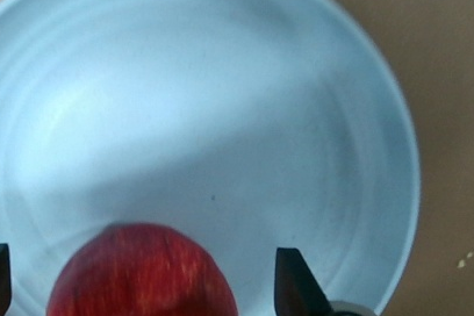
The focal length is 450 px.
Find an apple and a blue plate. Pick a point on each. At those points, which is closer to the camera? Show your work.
Apple: at (142, 296), depth: about 14.8 cm
Blue plate: at (170, 87), depth: about 19.0 cm
Compare the depths: 14.8 < 19.0
Closer to the camera: apple
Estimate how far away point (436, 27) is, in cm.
19.3
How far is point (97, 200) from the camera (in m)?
0.197
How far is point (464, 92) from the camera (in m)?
0.198
